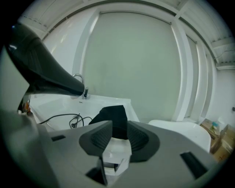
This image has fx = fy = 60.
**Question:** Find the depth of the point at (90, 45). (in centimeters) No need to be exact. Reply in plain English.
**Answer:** The estimated depth of the point at (90, 45) from the camera is 63cm.

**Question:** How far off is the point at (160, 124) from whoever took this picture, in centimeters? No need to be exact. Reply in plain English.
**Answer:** Relative to the camera, the point at (160, 124) sits at a depth of 51cm.

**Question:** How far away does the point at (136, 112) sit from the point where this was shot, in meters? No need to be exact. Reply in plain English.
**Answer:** The point at (136, 112) sits 0.71m from the camera.

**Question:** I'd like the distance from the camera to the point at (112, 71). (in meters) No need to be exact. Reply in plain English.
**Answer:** The point at (112, 71) appears at a camera distance of 0.67m.

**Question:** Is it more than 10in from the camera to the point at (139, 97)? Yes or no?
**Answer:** Yes.

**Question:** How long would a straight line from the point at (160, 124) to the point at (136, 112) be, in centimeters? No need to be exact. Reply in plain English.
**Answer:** Between the point at (160, 124) and the point at (136, 112), the distance is 34cm.

